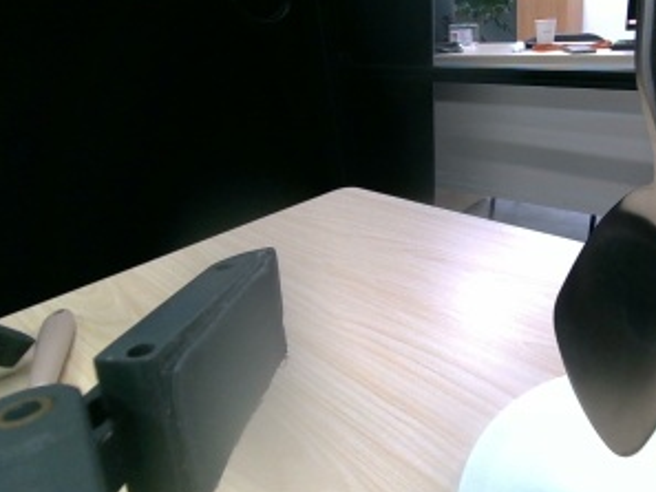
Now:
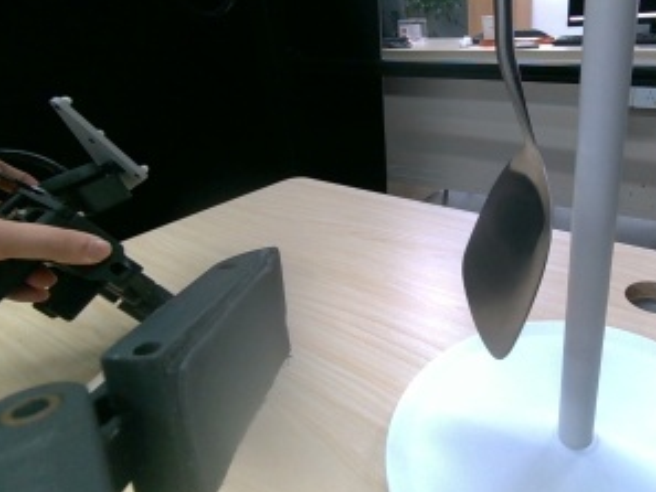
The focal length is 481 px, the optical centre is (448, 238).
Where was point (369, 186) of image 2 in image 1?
[418, 197]
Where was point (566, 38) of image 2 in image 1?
[625, 43]
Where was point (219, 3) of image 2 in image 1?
[276, 10]
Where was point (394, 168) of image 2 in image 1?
[440, 175]
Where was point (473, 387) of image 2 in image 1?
[552, 447]
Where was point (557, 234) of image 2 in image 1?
hidden
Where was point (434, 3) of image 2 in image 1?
[483, 7]
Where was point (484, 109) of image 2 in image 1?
[537, 116]
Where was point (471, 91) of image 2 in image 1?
[524, 97]
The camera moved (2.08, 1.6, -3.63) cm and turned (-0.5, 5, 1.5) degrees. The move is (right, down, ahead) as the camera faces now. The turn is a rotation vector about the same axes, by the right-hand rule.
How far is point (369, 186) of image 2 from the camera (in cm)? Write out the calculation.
Same point in image 1: (418, 197)
Lens distortion: small
Without the rotation = (418, 197) rotated by (0.5, -5, -1.5) degrees = (374, 194)
Parallax in y = 194 - 186 = 8 px, too small to triangulate
Depth ≈ 147.7 cm
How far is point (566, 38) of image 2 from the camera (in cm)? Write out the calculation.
Same point in image 1: (625, 43)
Lens distortion: small
Without the rotation = (625, 43) rotated by (0.5, -5, -1.5) degrees = (574, 40)
Parallax in x = 574 - 566 = 8 px, too small to triangulate
Depth ≈ 159.0 cm
